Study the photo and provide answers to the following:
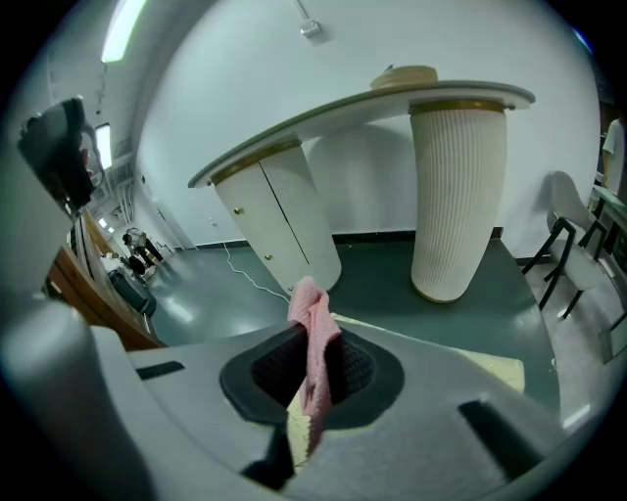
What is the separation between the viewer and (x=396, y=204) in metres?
0.800

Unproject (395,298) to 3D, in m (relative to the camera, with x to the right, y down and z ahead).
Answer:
(0.395, 0.253, 0.642)

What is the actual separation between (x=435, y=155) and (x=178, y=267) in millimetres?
3245

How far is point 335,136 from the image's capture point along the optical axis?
68.5 cm

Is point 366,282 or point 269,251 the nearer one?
point 269,251

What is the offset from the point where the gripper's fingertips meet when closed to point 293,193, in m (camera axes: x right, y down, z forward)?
(-0.066, -0.247, 0.407)

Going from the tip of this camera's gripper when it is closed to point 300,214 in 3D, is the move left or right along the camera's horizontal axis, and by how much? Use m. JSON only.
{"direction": "left", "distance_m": 0.045}

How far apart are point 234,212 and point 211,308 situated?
3.226 feet

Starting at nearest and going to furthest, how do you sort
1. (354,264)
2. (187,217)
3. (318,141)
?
(318,141)
(354,264)
(187,217)

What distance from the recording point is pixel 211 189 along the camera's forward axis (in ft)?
4.208

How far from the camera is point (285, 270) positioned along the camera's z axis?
662 mm

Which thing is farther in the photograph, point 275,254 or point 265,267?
point 265,267

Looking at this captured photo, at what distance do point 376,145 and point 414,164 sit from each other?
0.226 m

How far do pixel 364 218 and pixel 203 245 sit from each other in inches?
99.96

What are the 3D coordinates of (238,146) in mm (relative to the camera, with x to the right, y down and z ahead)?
(-188, -253, 305)

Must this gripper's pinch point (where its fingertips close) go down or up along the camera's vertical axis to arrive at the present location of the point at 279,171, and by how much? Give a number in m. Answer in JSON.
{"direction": "up", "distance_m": 0.303}

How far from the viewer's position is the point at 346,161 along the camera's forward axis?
2.472 ft

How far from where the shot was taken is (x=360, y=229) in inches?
39.60

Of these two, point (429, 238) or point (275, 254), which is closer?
point (429, 238)

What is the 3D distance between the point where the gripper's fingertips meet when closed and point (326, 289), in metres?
0.706

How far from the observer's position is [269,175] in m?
0.443

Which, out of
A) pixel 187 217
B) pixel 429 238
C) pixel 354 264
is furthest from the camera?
pixel 187 217

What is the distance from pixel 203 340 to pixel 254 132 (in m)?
1.453

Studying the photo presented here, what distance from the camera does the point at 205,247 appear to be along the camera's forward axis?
7.186ft

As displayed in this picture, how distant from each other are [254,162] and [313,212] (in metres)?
0.304

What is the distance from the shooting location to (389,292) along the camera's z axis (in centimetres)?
68.4

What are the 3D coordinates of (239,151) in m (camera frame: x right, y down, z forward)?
(-0.189, -0.245, 0.316)
